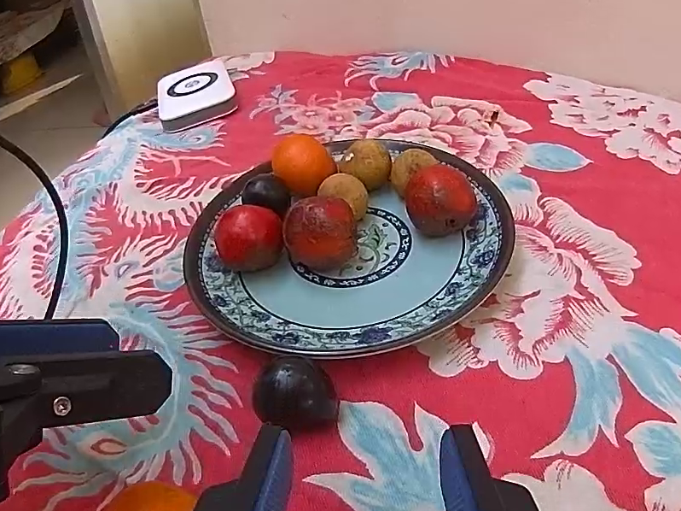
If this photo were turned upside down, would the orange fruit near [304, 164] show up to the left or right of the wrinkled red fruit near [441, 199]?
Answer: right
If the gripper traveled in a straight line from the camera to each object, which trip would be longer, the dark fruit near [293, 396] or the orange fruit near [304, 164]?
Answer: the orange fruit
Listing the wrinkled red fruit near [441, 199] and the orange fruit near [304, 164] by position from left to right, someone accidentally reversed the order. Which ended up first, the orange fruit near [304, 164] or the wrinkled red fruit near [441, 199]?
Answer: the wrinkled red fruit
